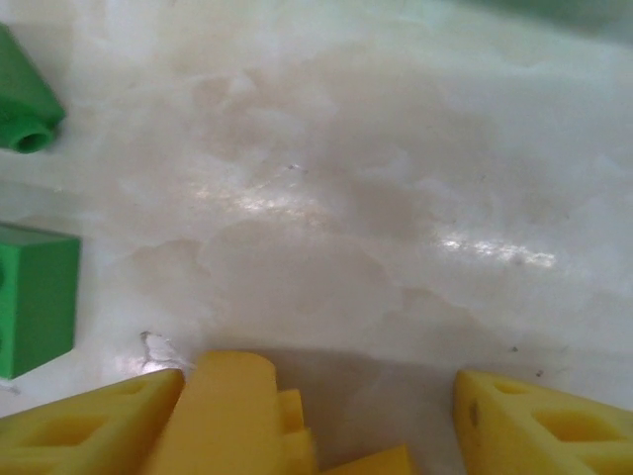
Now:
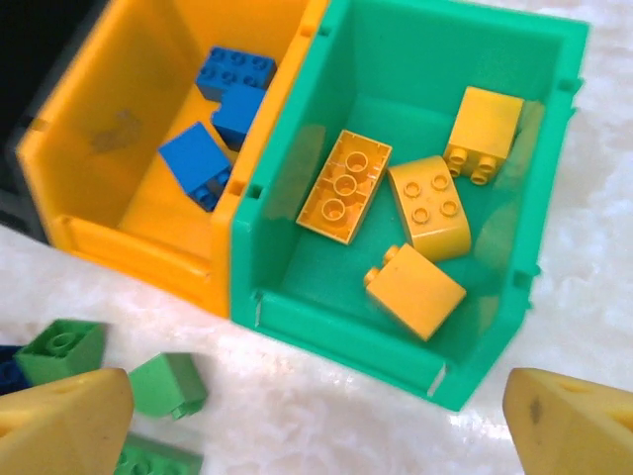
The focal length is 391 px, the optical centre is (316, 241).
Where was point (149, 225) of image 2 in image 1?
out of view
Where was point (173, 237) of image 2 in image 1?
out of view
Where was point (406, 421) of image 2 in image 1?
[534, 108]
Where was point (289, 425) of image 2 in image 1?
[252, 151]
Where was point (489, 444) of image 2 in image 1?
out of view
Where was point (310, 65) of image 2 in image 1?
out of view
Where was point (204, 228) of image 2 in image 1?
out of view
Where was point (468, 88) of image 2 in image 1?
out of view
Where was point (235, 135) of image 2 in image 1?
out of view
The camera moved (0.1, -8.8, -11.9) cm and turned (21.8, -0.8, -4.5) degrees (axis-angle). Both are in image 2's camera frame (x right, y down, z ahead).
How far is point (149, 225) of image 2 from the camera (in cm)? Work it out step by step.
In image 1: out of view, so can't triangulate
Depth by eye ≈ 25.8 cm
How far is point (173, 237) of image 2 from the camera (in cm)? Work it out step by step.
In image 1: out of view, so can't triangulate
Depth by eye ≈ 25.3 cm
